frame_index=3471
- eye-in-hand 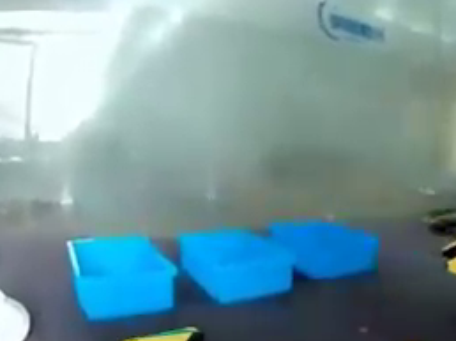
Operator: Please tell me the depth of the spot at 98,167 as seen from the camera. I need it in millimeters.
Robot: 707 mm
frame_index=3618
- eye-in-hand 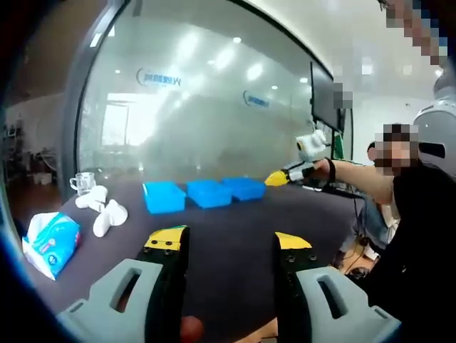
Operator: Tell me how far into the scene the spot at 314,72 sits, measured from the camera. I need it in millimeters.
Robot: 666 mm
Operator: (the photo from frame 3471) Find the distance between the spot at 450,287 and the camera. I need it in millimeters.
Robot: 494 mm
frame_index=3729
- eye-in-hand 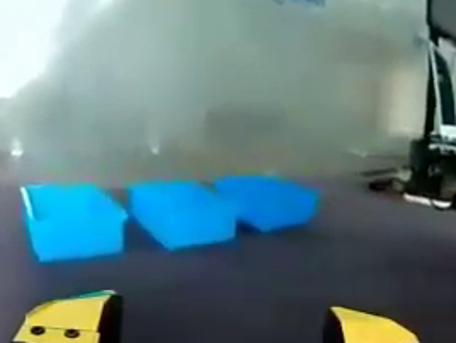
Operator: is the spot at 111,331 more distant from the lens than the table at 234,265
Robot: nope
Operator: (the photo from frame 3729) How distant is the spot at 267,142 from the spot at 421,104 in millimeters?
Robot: 800 mm
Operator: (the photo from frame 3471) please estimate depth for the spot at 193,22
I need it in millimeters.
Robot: 755 mm
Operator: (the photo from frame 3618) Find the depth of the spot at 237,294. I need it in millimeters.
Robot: 161 mm
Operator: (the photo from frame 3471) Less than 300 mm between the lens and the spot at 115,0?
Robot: nope
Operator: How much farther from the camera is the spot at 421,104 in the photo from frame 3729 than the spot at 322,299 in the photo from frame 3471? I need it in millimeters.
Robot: 808 mm
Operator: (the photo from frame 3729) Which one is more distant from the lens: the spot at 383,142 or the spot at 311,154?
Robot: the spot at 383,142
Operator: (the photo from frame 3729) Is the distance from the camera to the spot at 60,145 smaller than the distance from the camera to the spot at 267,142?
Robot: yep
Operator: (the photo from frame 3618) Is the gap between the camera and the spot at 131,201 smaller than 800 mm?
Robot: yep
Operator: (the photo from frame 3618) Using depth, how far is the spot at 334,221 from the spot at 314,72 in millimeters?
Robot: 806 mm
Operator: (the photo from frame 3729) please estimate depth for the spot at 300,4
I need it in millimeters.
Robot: 911 mm
